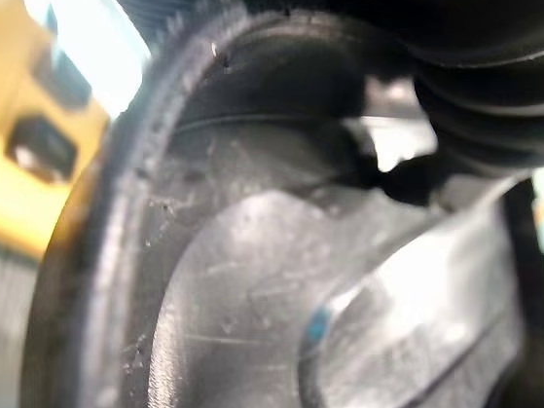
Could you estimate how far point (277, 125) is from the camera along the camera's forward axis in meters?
0.102

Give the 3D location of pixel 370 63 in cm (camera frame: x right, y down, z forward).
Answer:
(2.4, -3.4, 7.3)

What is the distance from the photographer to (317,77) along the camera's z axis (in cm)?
7.8

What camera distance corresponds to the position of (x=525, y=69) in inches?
2.60

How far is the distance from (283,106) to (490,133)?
5.2cm

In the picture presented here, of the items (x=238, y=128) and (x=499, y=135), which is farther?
(x=238, y=128)

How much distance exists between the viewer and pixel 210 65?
5.3cm

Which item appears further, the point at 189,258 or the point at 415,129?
the point at 415,129

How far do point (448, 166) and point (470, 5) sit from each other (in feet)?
0.157

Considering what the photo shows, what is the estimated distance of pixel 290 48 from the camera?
0.064 metres

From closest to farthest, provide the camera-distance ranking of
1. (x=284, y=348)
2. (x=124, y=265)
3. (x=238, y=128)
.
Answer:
(x=124, y=265) < (x=238, y=128) < (x=284, y=348)

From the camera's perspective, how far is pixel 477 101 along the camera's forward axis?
0.063 meters

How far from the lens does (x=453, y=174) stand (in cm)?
10.5

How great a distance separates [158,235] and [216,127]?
31 mm

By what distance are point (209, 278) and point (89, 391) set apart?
49 mm

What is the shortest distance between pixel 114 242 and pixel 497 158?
0.080m

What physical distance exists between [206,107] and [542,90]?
3.01 inches

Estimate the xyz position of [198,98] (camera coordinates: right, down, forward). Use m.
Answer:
(-0.016, -0.022, 0.064)

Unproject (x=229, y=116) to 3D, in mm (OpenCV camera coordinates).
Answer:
(-11, -22, 77)

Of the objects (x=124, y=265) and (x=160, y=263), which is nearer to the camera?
(x=124, y=265)

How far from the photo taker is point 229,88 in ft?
0.218

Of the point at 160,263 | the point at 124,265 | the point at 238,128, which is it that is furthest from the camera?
the point at 238,128

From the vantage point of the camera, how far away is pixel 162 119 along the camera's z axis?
0.046m
